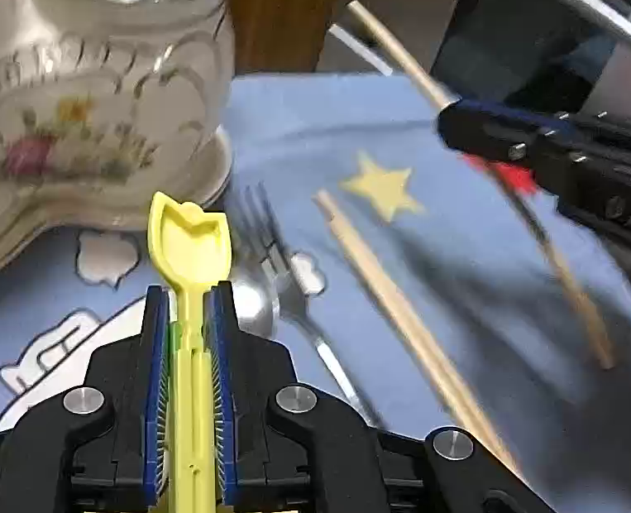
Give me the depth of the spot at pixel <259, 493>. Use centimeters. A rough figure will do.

7 centimetres

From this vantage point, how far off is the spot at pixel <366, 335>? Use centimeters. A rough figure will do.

22 centimetres

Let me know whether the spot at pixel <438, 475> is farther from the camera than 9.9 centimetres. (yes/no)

No

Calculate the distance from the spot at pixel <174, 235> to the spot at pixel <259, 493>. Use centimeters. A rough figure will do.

8 centimetres

